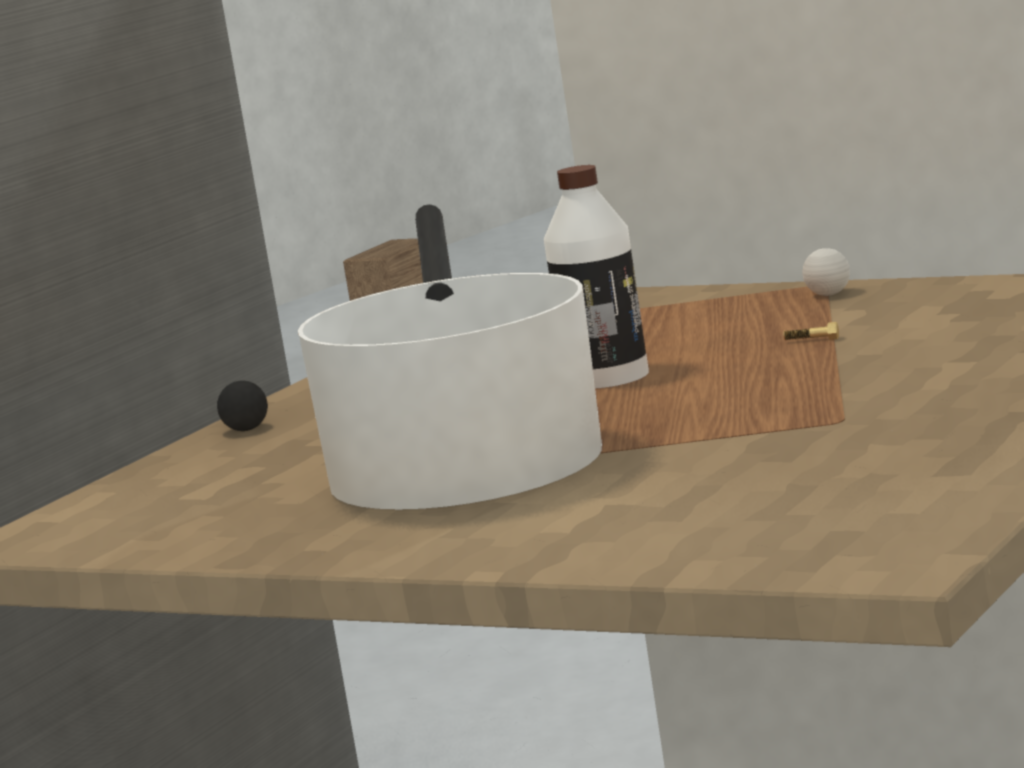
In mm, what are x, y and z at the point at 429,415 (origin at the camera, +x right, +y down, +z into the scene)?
(-55, 21, 1704)

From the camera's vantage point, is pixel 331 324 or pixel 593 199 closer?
pixel 331 324

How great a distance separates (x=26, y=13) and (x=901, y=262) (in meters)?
0.845

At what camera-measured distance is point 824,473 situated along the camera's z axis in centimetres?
166.3

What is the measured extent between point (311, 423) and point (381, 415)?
0.997ft

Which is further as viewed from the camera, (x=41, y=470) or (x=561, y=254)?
(x=41, y=470)

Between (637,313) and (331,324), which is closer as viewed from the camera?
(331,324)

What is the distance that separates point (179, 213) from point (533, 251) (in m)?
3.796

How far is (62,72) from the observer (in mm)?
2279

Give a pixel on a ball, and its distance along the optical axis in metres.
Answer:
(242, 405), 1.997 metres

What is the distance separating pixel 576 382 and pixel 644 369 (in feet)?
0.806

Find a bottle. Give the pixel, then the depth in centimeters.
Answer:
[602, 272], 195.4 centimeters

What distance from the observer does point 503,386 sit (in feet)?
5.599

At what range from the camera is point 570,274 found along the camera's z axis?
1.957 meters

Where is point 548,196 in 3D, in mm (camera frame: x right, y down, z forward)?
(96, -492, 6752)

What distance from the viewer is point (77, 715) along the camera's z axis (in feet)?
7.501

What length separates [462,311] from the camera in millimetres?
1885

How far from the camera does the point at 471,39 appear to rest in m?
6.500

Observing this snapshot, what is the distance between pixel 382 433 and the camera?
1.719m
